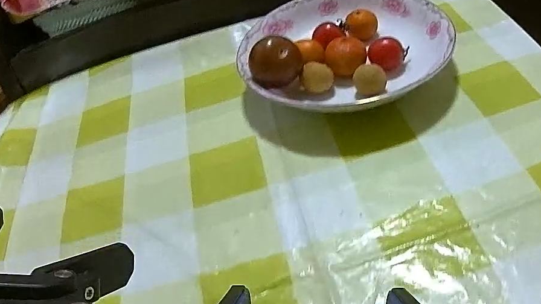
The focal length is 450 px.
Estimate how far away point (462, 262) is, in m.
0.243
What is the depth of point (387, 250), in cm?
25.9
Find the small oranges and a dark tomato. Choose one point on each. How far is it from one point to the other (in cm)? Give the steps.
Small oranges: at (346, 55), depth ~ 34.5 cm
Dark tomato: at (275, 60), depth ~ 32.6 cm
Gap in the image plane ~ 5.5 cm
Depth gap = 34.5 - 32.6 = 1.9 cm
Straight-line distance = sqrt(gap in the image plane**2 + depth gap**2) = sqrt(5.5**2 + 1.9**2) = 5.8 cm
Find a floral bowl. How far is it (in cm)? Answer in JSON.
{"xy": [429, 29], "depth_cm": 36.8}
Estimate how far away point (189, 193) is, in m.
0.314
